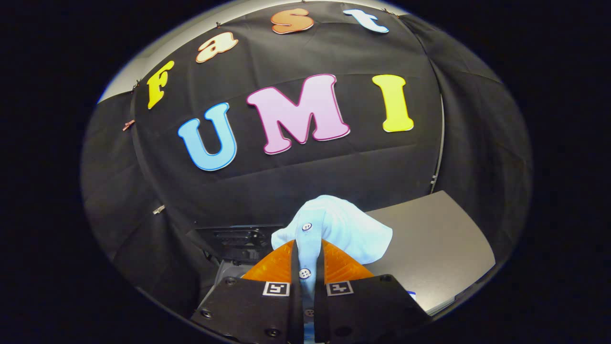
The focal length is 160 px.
Estimate the camera's range to the point at column 287, row 132. I need it in centimetres.
58.3 cm

How far off is the point at column 247, row 72 from whoever took this picture (centimetres)?
45.7 cm

From where this photo was taken, how far away is the point at column 433, row 136 (centimetres)?
57.0 cm

The point at column 322, row 271 to the point at column 433, row 136, how far (centimetres)?
83.2 cm

Compute the depth of the point at column 218, row 262 in camera coordinates. I need it in centimetres.
99.2 cm

Who's farther from the camera here, the point at column 223, row 184 or the point at column 322, row 271?
the point at column 223, row 184

Can you estimate how far the point at column 218, row 262 is from the point at column 340, row 220 (centimetres)?
141.0 cm

